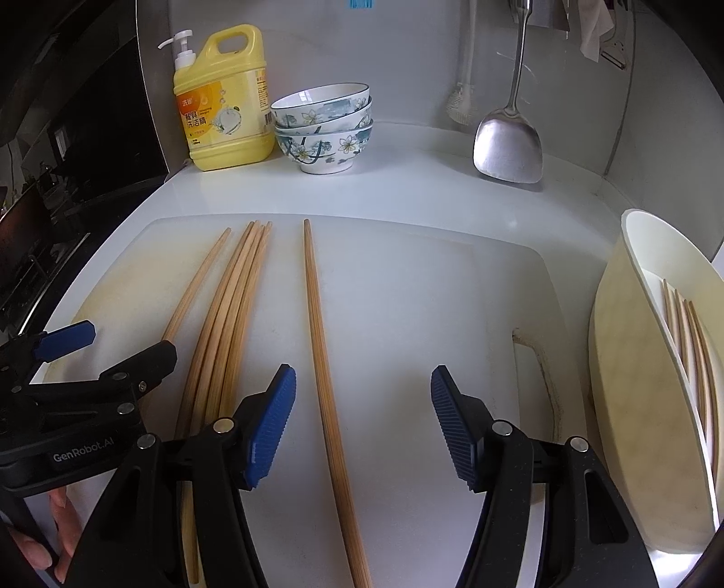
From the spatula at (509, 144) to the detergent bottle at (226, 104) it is 36.2 cm.
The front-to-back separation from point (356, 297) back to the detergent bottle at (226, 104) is 9.9 cm.
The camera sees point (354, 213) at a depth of 23.9 cm.
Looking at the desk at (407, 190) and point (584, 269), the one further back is the desk at (407, 190).
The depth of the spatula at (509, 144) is 25.6 cm.
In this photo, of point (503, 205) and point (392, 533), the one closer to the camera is point (392, 533).
